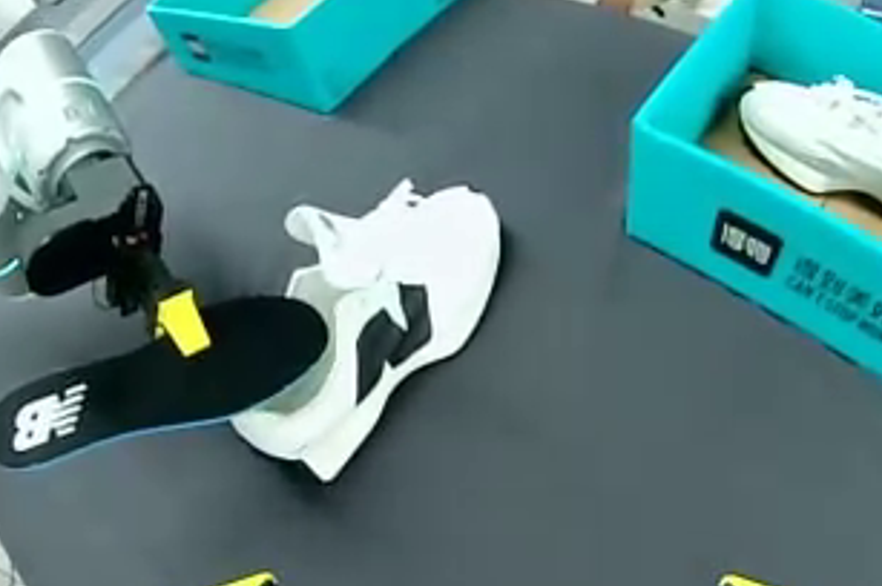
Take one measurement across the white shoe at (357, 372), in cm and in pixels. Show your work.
Physical size ~ 25.8 cm
Edge pixels: (329, 479), (409, 182)
Apparent size = sqrt((409 - 329)**2 + (479 - 182)**2) = 308 px
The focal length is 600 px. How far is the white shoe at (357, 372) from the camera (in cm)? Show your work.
Distance = focal length * physical size / apparent size = 600 * 25.8 / 308 = 50.3 cm
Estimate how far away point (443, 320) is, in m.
0.499
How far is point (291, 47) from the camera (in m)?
0.574
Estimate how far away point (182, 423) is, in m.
0.342
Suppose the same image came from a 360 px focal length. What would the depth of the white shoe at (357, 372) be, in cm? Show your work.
Distance = focal length * physical size / apparent size = 360 * 25.8 / 308 = 30.2 cm
